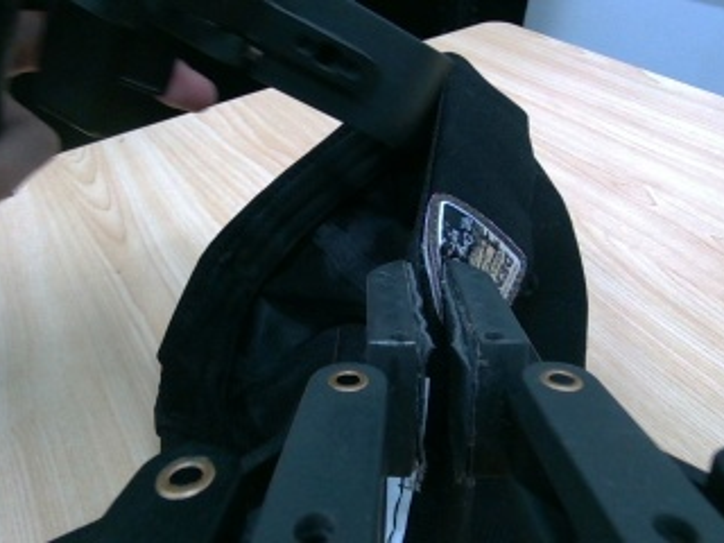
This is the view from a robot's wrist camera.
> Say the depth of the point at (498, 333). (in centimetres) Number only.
7.6
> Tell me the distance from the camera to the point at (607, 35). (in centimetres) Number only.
126.6
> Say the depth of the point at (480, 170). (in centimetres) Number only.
13.3
